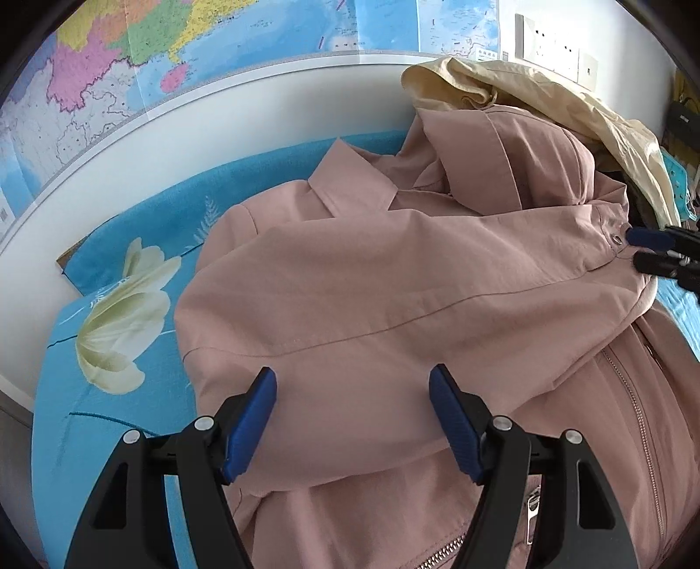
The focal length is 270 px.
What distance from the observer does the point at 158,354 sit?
17.0cm

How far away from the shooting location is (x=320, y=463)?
100 millimetres

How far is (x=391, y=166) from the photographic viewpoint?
241 mm

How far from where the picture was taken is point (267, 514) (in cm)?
9.5

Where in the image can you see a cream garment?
(547,100)

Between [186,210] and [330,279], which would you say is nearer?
[330,279]

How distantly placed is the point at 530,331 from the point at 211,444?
154 mm

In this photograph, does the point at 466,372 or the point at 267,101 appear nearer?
the point at 466,372

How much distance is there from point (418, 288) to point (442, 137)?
0.511ft

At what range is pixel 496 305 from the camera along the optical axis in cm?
12.2

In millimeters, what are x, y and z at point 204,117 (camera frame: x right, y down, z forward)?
(-164, -207, 217)

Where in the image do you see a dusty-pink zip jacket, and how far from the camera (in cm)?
(394,285), 13.4 cm

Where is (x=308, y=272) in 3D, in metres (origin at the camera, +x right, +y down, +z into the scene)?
(-0.021, -0.014, 0.133)

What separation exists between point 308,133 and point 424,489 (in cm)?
34.6

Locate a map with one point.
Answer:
[174, 52]

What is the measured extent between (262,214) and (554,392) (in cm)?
23.6

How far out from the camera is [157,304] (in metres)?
0.202

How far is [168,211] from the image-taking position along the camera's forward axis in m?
0.272

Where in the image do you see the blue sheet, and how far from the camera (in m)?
(123, 307), 0.204 m

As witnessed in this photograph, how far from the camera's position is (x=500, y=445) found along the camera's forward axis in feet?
0.202

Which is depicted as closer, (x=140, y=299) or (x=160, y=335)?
(x=160, y=335)
